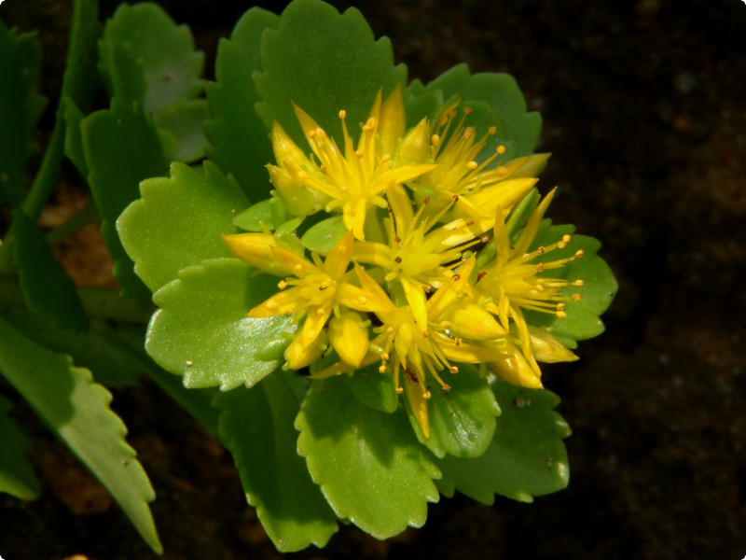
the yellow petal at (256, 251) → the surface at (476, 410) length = 3 cm
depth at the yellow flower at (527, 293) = 13 cm
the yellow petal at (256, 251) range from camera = 12 cm
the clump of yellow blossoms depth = 13 cm
